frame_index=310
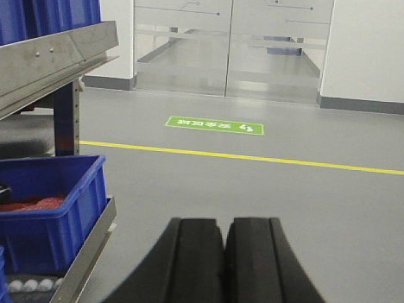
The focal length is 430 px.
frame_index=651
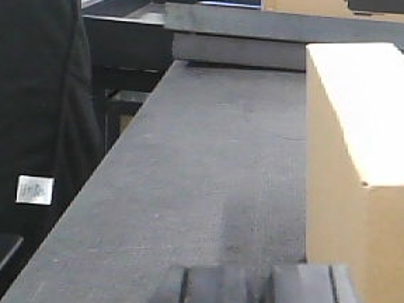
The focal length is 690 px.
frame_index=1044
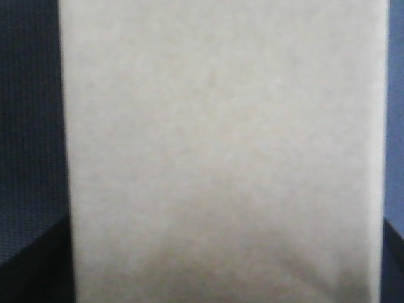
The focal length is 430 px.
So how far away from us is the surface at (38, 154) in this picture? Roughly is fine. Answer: 0.2 m
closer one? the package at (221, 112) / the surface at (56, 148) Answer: The package at (221, 112)
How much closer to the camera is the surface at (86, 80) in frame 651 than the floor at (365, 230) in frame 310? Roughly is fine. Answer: 1.0 m
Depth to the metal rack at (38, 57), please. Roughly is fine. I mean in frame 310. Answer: 0.8 m
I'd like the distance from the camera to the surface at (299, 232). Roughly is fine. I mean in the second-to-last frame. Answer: 0.5 m
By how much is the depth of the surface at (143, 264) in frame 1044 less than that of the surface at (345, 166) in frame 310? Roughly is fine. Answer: 2.5 m
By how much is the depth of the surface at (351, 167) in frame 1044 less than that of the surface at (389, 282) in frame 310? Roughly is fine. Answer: 1.5 m
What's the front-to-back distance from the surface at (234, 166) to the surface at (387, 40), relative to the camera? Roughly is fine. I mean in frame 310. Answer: 1.1 m
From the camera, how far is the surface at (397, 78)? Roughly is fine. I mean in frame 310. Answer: 3.7 m
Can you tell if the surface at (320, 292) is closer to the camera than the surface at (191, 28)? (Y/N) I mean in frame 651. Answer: Y
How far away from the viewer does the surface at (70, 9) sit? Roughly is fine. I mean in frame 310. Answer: 0.9 m
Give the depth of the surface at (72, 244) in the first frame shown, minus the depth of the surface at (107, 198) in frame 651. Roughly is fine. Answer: 0.5 m
